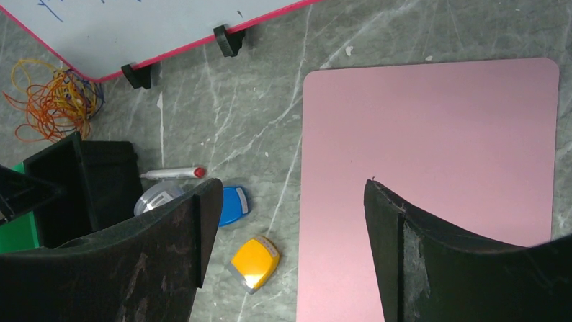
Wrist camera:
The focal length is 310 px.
### Would you need to add to the pink clipboard @ <437, 127>'s x-coordinate to reach the centre's x?
No

### What sign is the black plastic bin @ <89, 166>'s horizontal offset from centre if leftward counts as positive, negative or positive?
Positive

